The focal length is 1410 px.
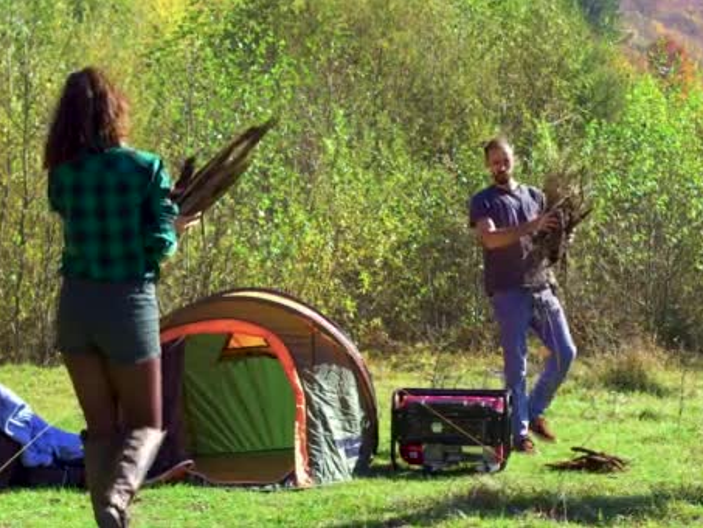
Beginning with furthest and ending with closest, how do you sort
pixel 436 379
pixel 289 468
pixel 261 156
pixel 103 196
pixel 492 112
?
pixel 492 112, pixel 261 156, pixel 436 379, pixel 289 468, pixel 103 196

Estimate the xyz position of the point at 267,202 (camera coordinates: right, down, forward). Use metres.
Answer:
(-0.98, -0.72, 16.52)

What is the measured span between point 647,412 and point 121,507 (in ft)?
23.3

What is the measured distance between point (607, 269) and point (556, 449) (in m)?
9.28

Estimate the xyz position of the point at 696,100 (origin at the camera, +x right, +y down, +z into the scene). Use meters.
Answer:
(5.42, -2.58, 22.44)

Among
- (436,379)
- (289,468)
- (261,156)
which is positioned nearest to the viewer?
(289,468)

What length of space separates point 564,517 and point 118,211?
258 cm

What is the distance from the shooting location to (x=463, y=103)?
24.7 meters

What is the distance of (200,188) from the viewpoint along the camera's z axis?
6576 millimetres

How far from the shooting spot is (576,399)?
1264cm

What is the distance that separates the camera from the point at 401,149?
2017 cm

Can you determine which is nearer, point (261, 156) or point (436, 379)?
point (436, 379)

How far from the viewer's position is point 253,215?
16738 millimetres

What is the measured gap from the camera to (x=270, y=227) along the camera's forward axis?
55.2 ft

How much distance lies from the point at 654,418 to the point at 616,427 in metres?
0.75

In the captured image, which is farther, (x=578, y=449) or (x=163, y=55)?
(x=163, y=55)

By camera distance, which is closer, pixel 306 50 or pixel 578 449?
pixel 578 449

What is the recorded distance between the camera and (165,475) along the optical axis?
7980mm

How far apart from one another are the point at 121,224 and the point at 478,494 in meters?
2.60

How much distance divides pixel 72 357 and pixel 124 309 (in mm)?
277

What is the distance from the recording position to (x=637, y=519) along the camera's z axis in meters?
6.43

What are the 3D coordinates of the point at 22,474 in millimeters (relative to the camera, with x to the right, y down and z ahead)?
(-1856, 1187, 7924)

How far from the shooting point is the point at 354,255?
1790cm
